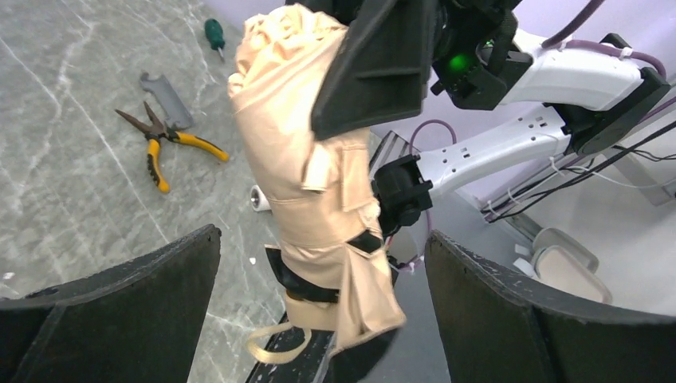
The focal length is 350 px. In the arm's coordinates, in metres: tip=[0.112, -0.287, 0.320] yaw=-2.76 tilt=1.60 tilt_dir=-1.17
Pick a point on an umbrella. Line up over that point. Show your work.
Umbrella: pixel (319, 191)
Where the gripper would land: (189, 379)
Gap right in the image: about -0.006 m (measured parallel to the ground, though from here the point appears right of the landing spot)
Gap up in the image: about 0.017 m
Image right, in the arm's axes = (cos(yaw), sin(yaw)) = (cos(-2.76), sin(-2.76)) = (-0.928, -0.372)
Image up, in the arm's axes = (-sin(yaw), cos(yaw)) = (0.372, -0.928)
Move = gap right * image right + gap up * image up = -0.006 * (-0.928, -0.372) + 0.017 * (0.372, -0.928) = (0.012, -0.014) m
New position = tip + move = (0.112, -0.287) + (0.012, -0.014) = (0.124, -0.301) m
Distance to move = sqrt(0.012^2 + (-0.014)^2) = 0.018 m
Lined up before moving (within 0.02 m)? 0.018 < 0.02, so yes
